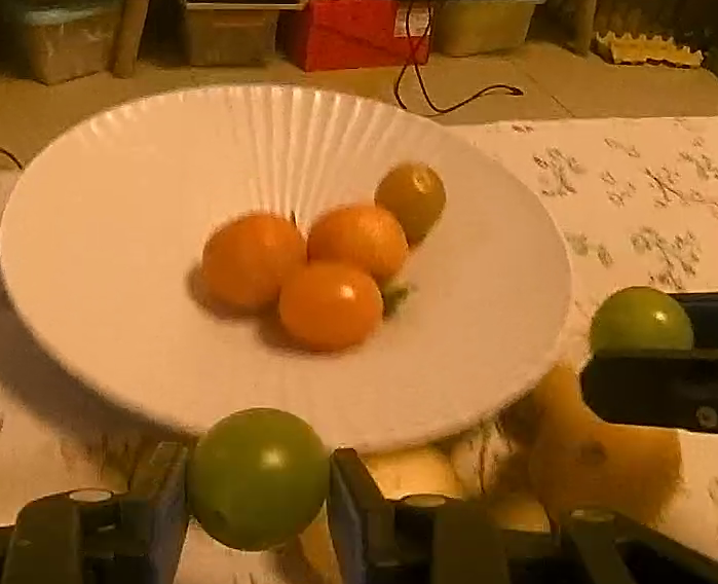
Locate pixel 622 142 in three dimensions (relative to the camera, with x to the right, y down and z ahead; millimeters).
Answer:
(167, -92, 453)

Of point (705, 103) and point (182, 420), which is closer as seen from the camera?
point (182, 420)

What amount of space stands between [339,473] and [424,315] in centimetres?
15.6

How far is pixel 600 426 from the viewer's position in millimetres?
230

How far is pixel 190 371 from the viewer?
9.44 inches

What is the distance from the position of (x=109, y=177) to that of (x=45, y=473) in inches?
5.31

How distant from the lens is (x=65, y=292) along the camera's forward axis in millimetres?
242

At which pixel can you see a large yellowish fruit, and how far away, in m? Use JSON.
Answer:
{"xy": [607, 459], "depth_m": 0.224}

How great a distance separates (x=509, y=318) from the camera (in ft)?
0.88

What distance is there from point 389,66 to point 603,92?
0.41 metres

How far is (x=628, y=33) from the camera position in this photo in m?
1.48

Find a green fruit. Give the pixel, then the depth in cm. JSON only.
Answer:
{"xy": [259, 479], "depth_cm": 13.9}

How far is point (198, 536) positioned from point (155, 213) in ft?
0.47

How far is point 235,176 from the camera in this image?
33.4 centimetres

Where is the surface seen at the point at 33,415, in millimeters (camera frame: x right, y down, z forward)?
(-101, 39, 223)

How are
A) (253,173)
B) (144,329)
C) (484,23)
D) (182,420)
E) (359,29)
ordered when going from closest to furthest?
(182,420) → (144,329) → (253,173) → (359,29) → (484,23)

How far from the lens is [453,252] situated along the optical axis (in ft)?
1.02

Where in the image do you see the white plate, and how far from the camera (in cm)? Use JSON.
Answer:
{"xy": [97, 252], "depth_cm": 27.3}

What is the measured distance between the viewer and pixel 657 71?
1.45m

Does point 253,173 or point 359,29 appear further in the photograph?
point 359,29
